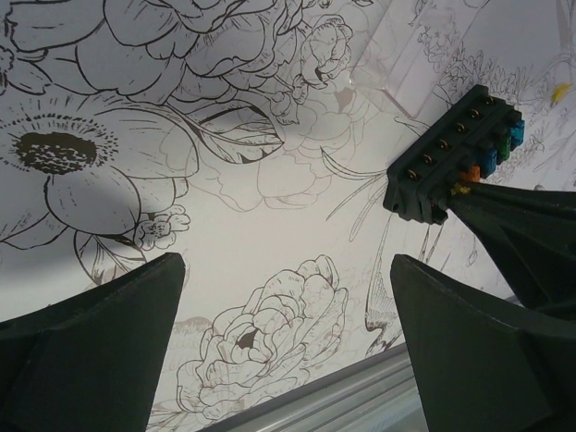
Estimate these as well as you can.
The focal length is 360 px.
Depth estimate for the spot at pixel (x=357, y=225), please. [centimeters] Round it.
It's roughly 24 cm from the lens.

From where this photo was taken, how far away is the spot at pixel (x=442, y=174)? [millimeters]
The depth is 221 mm.

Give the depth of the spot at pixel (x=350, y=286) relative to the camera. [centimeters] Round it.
Depth: 27 cm.

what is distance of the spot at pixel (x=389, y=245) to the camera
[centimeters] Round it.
Its depth is about 28 cm.

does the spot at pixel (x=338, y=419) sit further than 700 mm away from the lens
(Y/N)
N

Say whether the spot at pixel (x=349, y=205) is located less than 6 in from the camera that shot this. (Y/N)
N

